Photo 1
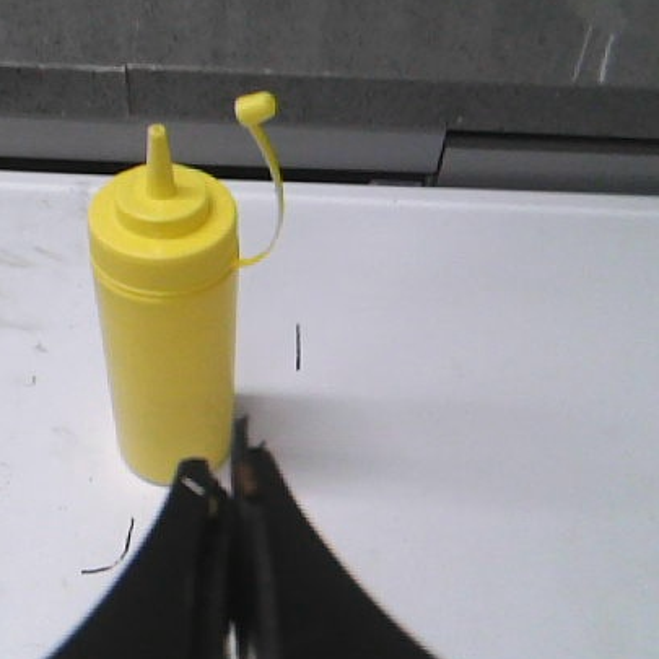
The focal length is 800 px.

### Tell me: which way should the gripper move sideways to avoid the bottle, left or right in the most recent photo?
right

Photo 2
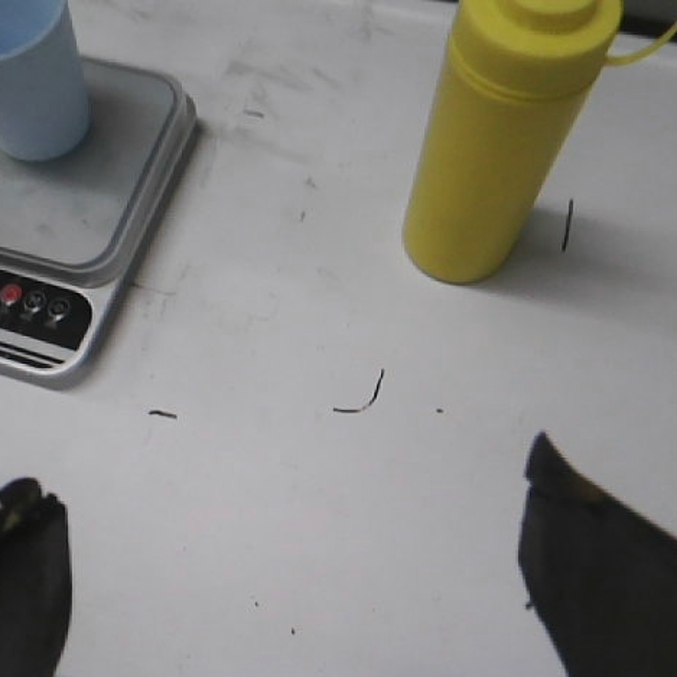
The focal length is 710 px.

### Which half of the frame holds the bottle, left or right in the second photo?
right

